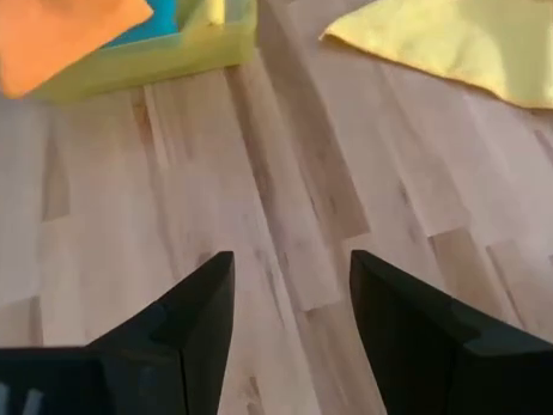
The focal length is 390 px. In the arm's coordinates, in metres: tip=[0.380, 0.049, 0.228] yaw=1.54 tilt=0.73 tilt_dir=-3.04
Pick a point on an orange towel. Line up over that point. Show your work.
Orange towel: at (54, 20)
Where the gripper would land: (305, 321)
Gap right in the image ~ -0.206 m
Gap up in the image ~ 0.244 m
Image right, in the arm's axes = (cos(yaw), sin(yaw)) = (cos(1.54), sin(1.54)) = (0.031, 1.000)
Image up, in the arm's axes = (-sin(yaw), cos(yaw)) = (-1.000, 0.031)
Move = gap right * image right + gap up * image up = -0.206 * (0.031, 1.000) + 0.244 * (-1.000, 0.031) = (-0.250, -0.198) m
Goal = tip + move = (0.380, 0.049) + (-0.250, -0.198) = (0.130, -0.149) m
Length of the move = sqrt((-0.250)**2 + (-0.198)**2) = 0.319 m
Already lined up (within 0.02 m)? 0.319 >= 0.02, so no
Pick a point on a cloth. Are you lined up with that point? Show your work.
Cloth: at (493, 36)
Where the gripper would land: (305, 321)
Gap right in the image ~ 0.208 m
Gap up in the image ~ 0.286 m
Image right, in the arm's axes = (cos(yaw), sin(yaw)) = (cos(1.54), sin(1.54)) = (0.031, 1.000)
Image up, in the arm's axes = (-sin(yaw), cos(yaw)) = (-1.000, 0.031)
Move = gap right * image right + gap up * image up = 0.208 * (0.031, 1.000) + 0.286 * (-1.000, 0.031) = (-0.280, 0.217) m
Goal = tip + move = (0.380, 0.049) + (-0.280, 0.217) = (0.100, 0.266) m
Length of the move = sqrt((-0.280)**2 + 0.217**2) = 0.354 m
Lined up (within 0.02 m)? 0.354 >= 0.02, so no
